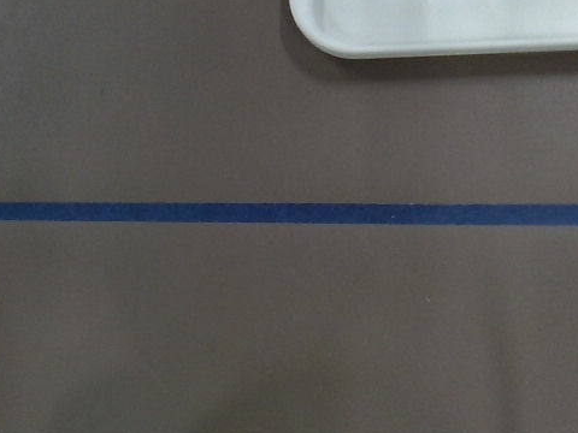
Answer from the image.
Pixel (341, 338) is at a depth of 0.257 m.
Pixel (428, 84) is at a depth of 0.270 m.
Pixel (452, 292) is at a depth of 0.254 m.
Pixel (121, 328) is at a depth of 0.273 m.
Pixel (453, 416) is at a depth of 0.245 m.
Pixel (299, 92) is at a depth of 0.279 m.
